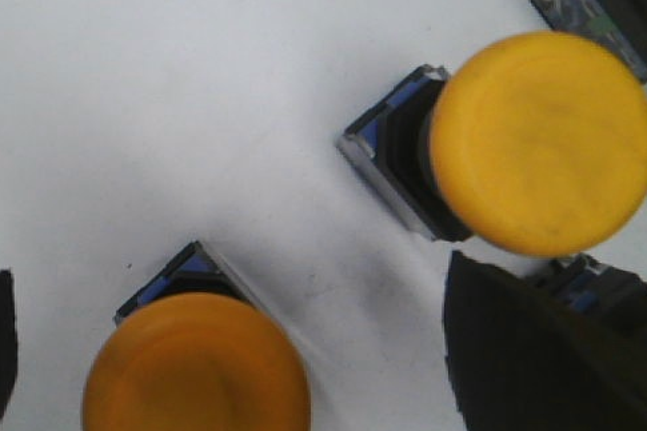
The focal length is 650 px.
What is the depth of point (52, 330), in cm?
17.9
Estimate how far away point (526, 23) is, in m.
0.187
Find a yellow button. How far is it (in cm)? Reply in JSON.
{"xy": [543, 130], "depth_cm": 10.9}
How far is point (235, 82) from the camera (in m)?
0.183
